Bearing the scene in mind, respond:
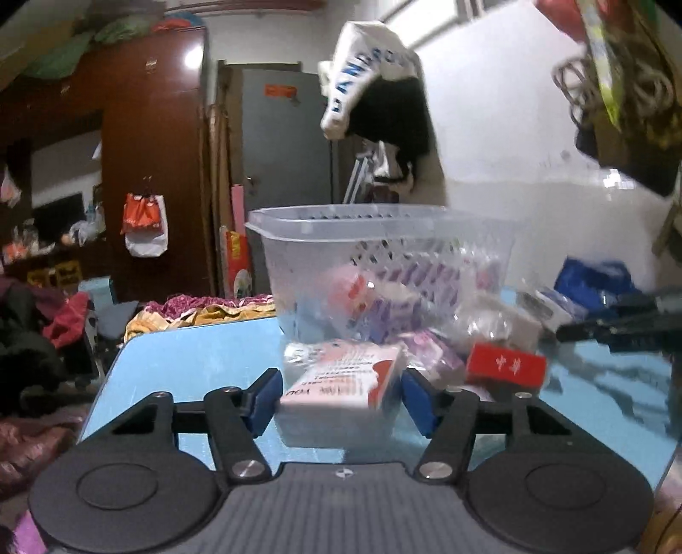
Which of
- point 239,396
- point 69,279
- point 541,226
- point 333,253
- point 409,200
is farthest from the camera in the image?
point 69,279

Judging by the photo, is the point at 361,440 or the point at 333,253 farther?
the point at 333,253

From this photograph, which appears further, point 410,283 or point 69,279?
point 69,279

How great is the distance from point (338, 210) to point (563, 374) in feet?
1.071

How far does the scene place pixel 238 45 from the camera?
2061 millimetres

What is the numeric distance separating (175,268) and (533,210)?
7.184 ft

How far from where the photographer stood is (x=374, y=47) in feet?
3.422

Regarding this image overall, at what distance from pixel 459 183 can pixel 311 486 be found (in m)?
1.281

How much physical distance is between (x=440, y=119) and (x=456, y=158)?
20.4 cm

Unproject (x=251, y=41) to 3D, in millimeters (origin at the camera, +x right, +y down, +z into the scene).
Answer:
(-822, -2385, 2081)

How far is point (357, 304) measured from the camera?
25.4 cm

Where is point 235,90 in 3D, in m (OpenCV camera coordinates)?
(-0.895, -1.792, 2.133)

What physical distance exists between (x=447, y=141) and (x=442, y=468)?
53.18 inches

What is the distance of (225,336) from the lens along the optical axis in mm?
333

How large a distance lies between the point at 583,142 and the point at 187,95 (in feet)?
7.670

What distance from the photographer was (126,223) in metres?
1.797

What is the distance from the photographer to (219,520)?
4.5 cm

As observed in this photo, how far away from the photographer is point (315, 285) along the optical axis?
245mm

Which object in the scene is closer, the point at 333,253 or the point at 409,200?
the point at 333,253

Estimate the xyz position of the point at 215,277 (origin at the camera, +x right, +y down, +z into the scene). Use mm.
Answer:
(-970, -195, 2316)

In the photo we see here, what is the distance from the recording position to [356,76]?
0.987 meters

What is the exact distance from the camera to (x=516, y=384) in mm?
189

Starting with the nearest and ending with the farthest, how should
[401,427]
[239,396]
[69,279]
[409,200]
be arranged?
[239,396] < [401,427] < [409,200] < [69,279]
